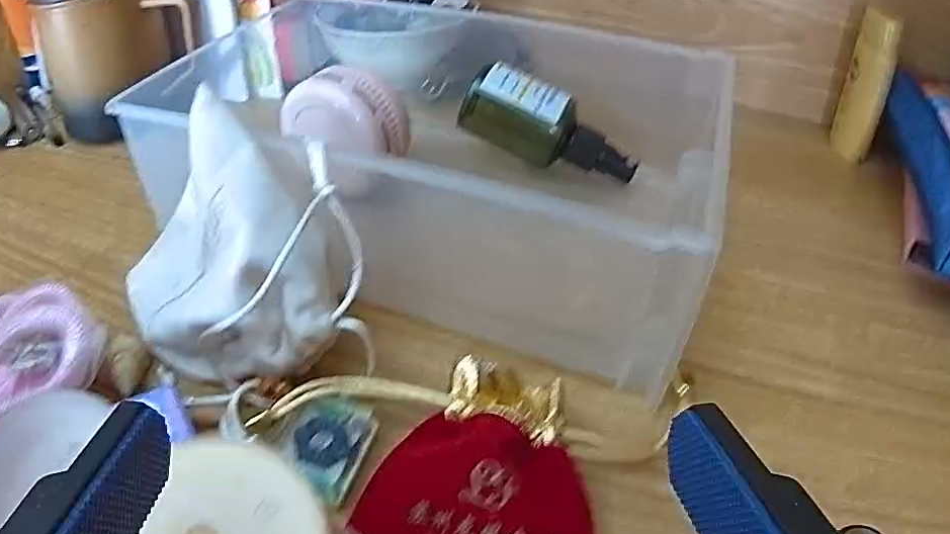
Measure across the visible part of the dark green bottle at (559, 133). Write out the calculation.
Actual size ≈ 9.4 cm
Edges: (470, 87), (634, 172)
Apparent size = sqrt((634 - 470)^2 + (172 - 87)^2) = 185 px
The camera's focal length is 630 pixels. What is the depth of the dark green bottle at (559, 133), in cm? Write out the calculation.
Depth = focal length * actual size / apparent size = 630 * 9.4 / 185 = 32.0 cm
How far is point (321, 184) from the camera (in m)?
0.202
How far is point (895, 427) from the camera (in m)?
0.187
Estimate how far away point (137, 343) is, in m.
0.229
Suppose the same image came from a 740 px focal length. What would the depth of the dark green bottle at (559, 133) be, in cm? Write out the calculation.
Depth = focal length * actual size / apparent size = 740 * 9.4 / 185 = 37.6 cm
